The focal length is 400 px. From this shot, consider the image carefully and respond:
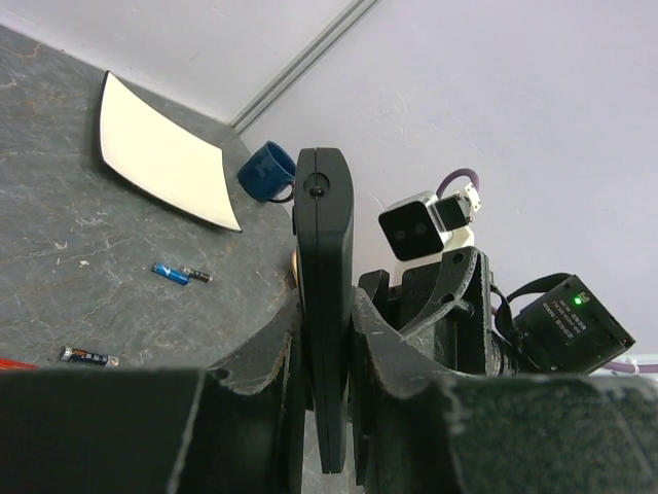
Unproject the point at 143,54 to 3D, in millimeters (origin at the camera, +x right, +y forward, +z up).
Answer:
(-319, 663, 322)

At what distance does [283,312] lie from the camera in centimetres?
11.8

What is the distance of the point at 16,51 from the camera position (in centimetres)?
48.0

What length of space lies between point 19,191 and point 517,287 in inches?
28.89

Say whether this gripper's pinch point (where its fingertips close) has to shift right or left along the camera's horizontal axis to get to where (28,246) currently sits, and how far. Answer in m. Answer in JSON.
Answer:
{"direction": "left", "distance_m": 0.260}

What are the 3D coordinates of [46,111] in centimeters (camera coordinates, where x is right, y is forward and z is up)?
(-33.1, 45.7, 15.6)

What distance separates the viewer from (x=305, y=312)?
100mm

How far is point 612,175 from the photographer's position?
674 millimetres

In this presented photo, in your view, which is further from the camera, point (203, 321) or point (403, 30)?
point (403, 30)

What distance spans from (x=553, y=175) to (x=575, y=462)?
2.582ft

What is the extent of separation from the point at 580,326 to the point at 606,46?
0.643m

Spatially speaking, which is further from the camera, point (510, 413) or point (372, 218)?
point (372, 218)

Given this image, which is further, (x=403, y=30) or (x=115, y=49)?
(x=403, y=30)

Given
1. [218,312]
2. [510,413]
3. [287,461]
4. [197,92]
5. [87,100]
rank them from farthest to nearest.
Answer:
1. [197,92]
2. [87,100]
3. [218,312]
4. [287,461]
5. [510,413]

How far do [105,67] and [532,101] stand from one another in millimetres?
723

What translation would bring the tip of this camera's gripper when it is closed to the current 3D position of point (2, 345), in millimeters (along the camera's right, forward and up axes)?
(-231, 131, -49)

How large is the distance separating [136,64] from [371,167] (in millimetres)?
464

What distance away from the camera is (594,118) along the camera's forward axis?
0.683m

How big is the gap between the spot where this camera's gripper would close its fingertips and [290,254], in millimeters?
599

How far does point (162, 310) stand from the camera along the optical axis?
1.369ft

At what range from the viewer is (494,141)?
0.747 metres

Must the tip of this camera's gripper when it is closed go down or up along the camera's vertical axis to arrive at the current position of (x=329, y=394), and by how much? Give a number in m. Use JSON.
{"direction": "down", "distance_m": 0.026}

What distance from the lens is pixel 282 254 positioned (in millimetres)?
719

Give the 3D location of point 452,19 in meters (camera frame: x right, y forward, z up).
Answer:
(0.226, 0.770, 0.441)

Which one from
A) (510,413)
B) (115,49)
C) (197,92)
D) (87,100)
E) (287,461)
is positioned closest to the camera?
(510,413)

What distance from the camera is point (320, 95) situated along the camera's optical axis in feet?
2.890

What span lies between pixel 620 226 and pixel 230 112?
802 mm
